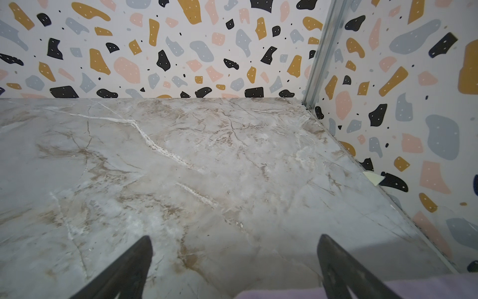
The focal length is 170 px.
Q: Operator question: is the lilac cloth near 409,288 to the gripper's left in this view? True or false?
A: False
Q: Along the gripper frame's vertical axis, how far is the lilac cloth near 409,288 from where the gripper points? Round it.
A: Down by 10 cm
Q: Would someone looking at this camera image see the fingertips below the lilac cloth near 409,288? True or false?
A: False
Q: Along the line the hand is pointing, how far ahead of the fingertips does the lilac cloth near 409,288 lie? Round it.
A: 2 cm
